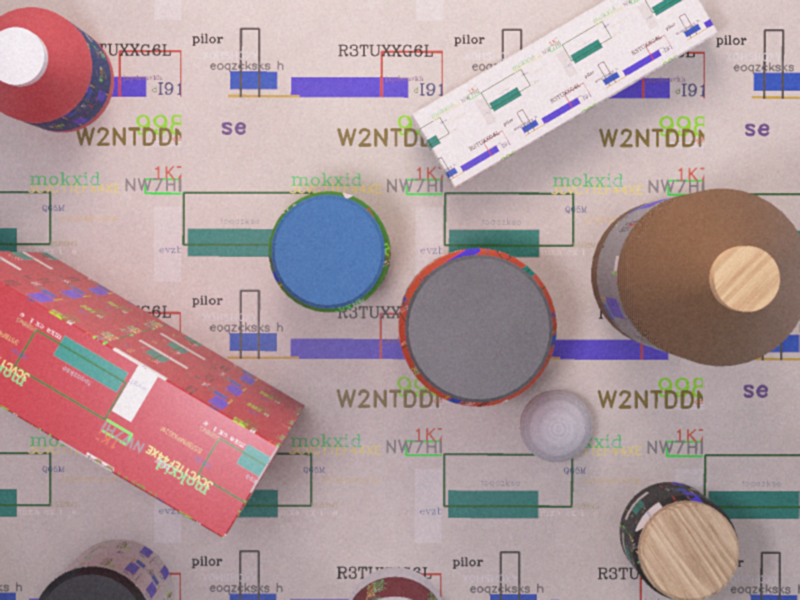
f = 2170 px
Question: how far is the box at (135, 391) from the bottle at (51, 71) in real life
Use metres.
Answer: 0.229 metres

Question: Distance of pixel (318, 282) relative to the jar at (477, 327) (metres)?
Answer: 0.092 metres

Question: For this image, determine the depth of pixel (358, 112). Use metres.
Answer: 1.300 metres

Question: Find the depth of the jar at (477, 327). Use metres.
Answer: 1.186 metres

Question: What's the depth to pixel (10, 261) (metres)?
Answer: 1.131 metres

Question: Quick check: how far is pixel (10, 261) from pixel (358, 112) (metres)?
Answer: 0.262 metres

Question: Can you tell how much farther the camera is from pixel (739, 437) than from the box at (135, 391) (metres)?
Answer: 0.284 metres

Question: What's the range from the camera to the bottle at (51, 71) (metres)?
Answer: 1.165 metres

